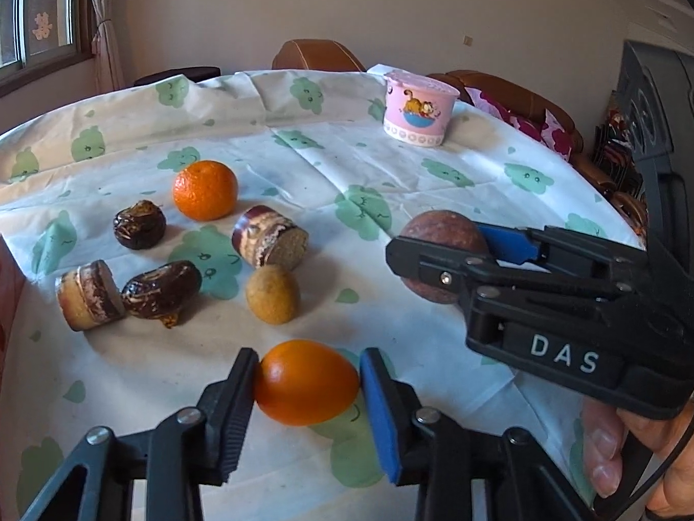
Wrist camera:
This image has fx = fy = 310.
toward the small orange oval fruit at column 306, row 383, the camera-relative depth direction for the tangerine: closer
the on-screen vertical direction for getting the tangerine to the small orange oval fruit at column 306, row 383 is down
Vertical direction in the photo, the small tan fruit at column 273, row 295 to the small orange oval fruit at column 306, row 383: down.
The direction the tangerine must move sideways to be horizontally centred in the image is right.
